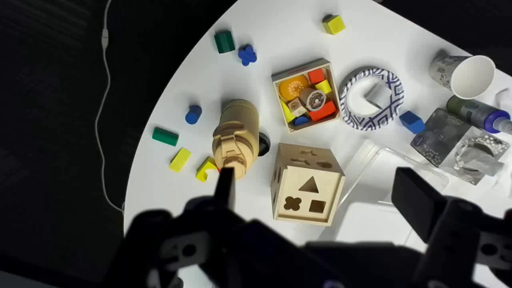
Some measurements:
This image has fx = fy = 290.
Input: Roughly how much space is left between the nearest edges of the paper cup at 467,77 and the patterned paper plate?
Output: 6.0 centimetres
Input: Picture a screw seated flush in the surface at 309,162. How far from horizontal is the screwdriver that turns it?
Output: 1°
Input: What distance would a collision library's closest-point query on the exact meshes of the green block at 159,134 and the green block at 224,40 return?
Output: 23.4 centimetres
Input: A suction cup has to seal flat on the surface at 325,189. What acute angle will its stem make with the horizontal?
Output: 89°
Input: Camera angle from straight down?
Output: 23°
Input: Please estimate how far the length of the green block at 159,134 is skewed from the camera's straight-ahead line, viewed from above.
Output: 64°
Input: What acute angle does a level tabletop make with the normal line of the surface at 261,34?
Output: 90°
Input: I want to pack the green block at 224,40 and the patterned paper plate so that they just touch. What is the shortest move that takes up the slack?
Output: 26.8 centimetres
